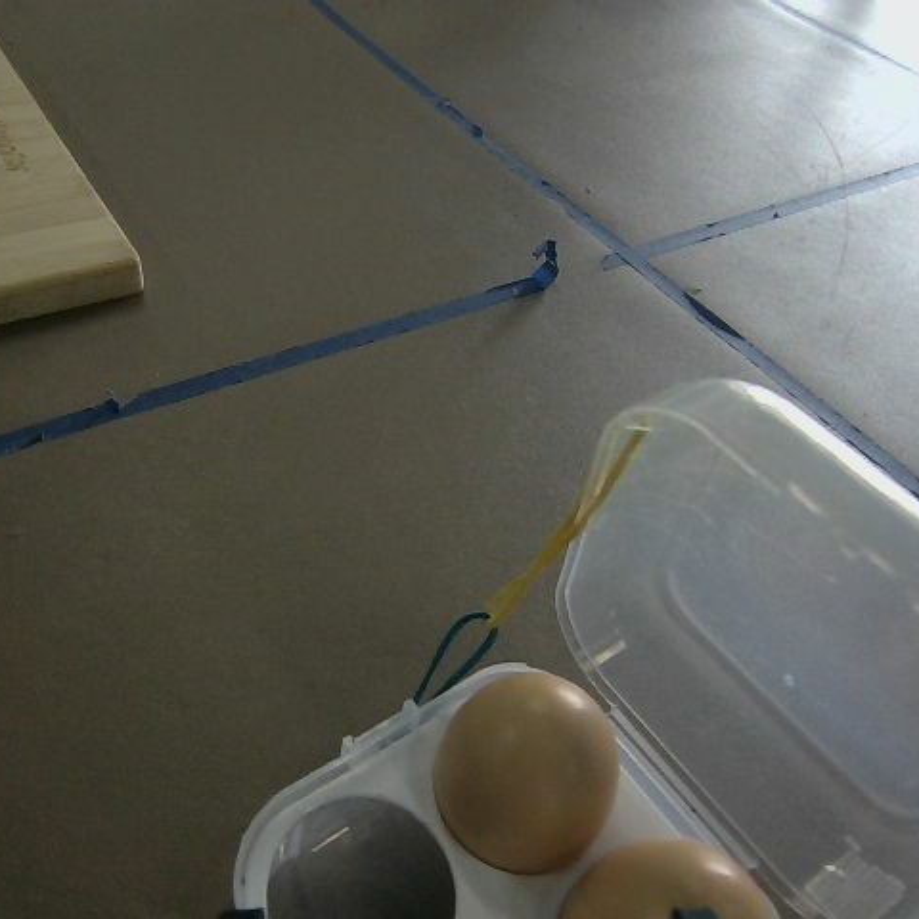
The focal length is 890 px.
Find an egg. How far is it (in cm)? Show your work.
Position in the image: (525, 764)
Edges: (488, 861), (566, 680)
Size in pixels = sqrt((566 - 488)**2 + (861 - 680)**2) = 197 px
Actual size ~ 4.6 cm
Depth = focal length * actual size / size in pixels = 890 * 4.6 / 197 = 20.8 cm
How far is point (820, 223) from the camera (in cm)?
50.9
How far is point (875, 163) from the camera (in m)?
0.573
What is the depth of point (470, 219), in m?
0.462
